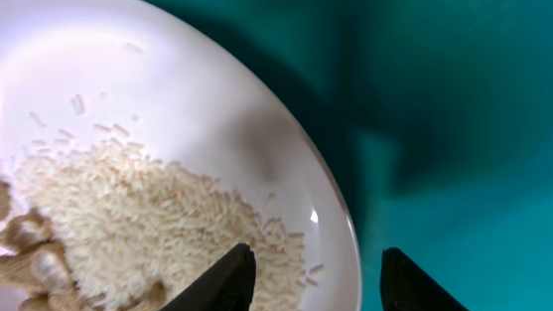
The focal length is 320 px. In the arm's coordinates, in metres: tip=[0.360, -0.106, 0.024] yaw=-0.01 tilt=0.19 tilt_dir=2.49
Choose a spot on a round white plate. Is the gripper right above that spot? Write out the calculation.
Round white plate: at (67, 52)
Spot straight below the gripper: (327, 212)
Error right in the image ≈ -0.099 m
Error up in the image ≈ 0.056 m
Image right, in the arm's axes = (cos(yaw), sin(yaw)) = (cos(-0.01), sin(-0.01)) = (1.000, -0.010)
Image up, in the arm's axes = (-sin(yaw), cos(yaw)) = (0.010, 1.000)
Move = error right × image right + error up × image up = -0.099 × (1.000, -0.010) + 0.056 × (0.010, 1.000) = (-0.098, 0.057) m
Target = tip + move = (0.360, -0.106) + (-0.098, 0.057) = (0.262, -0.049) m
Length of the move = √((-0.098)² + 0.057²) = 0.113 m
Lined up (within 0.02 m)? 0.113 ≥ 0.02, so no
